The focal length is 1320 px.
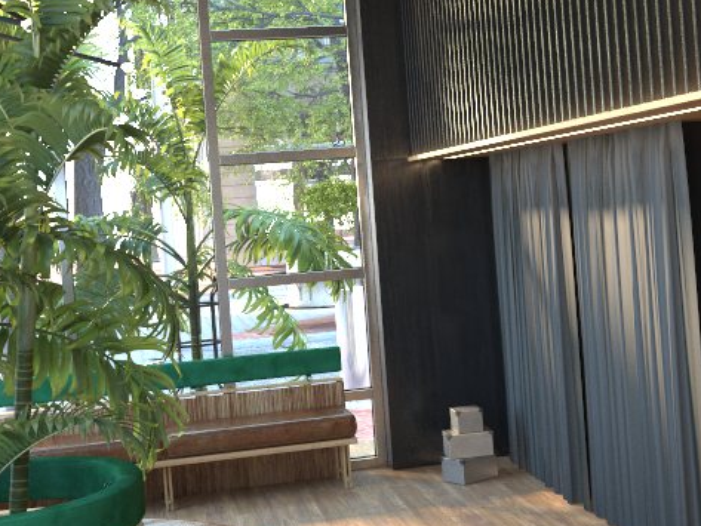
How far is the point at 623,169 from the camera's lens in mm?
6151

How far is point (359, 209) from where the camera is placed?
8844 mm

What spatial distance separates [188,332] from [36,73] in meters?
3.91

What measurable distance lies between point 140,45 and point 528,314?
306cm

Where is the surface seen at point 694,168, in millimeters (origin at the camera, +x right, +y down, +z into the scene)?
(1536, -423, 5764)

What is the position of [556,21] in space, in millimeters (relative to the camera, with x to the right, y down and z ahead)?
(886, -1043, 5589)

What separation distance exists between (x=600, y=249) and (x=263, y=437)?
2604 millimetres

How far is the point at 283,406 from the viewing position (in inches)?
342

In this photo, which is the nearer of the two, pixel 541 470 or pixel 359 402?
pixel 541 470

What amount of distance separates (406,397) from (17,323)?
158 inches

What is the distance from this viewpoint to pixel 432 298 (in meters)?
8.76

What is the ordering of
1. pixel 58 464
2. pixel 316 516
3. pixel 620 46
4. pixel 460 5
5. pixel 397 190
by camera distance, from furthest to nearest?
1. pixel 397 190
2. pixel 316 516
3. pixel 460 5
4. pixel 58 464
5. pixel 620 46

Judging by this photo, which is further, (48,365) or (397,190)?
(397,190)

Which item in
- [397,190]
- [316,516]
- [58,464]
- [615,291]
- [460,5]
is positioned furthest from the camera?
[397,190]

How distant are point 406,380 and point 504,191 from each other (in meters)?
1.43

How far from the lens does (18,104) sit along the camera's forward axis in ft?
16.3

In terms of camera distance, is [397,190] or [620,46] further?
[397,190]

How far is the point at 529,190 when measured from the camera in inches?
302

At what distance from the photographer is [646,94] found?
186 inches

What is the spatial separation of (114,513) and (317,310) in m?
4.31

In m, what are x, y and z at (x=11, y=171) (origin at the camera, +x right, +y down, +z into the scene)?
(-1.29, -0.36, 5.16)

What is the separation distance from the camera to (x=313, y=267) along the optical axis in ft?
29.1

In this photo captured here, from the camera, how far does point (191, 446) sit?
319 inches
